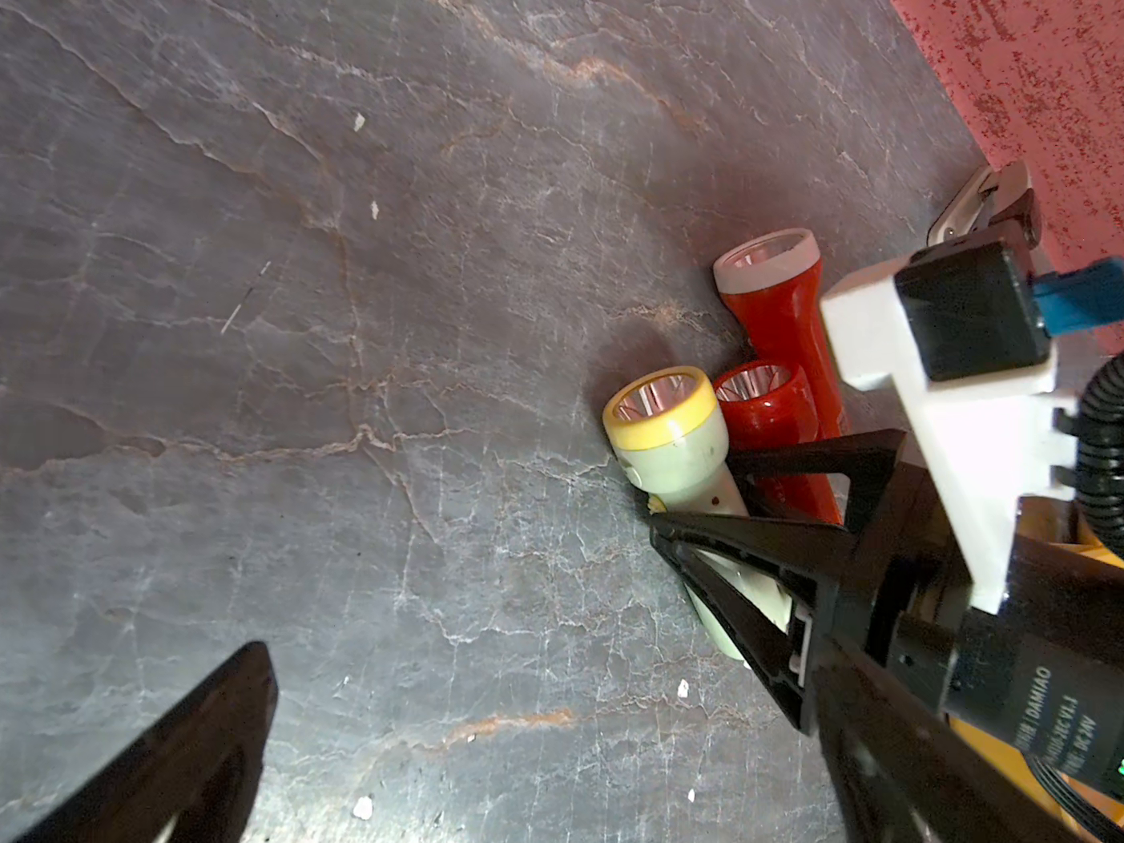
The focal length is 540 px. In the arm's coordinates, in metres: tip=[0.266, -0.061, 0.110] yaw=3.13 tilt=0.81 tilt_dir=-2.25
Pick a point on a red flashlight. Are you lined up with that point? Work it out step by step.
Red flashlight: at (765, 390)
Going straight down, the gripper lands at: (375, 559)
Error right in the image ≈ 0.167 m
Error up in the image ≈ 0.058 m
Image right, in the arm's axes = (cos(yaw), sin(yaw)) = (cos(3.13), sin(3.13)) = (-1.000, 0.012)
Image up, in the arm's axes = (-sin(yaw), cos(yaw)) = (-0.012, -1.000)
Move = error right · image right + error up · image up = 0.167 · (-1.000, 0.012) + 0.058 · (-0.012, -1.000) = (-0.168, -0.056) m
Target = tip + move = (0.266, -0.061) + (-0.168, -0.056) = (0.098, -0.117) m
Length of the move = √((-0.168)² + (-0.056)²) = 0.177 m
Lined up (within 0.02 m)? 0.177 ≥ 0.02, so no
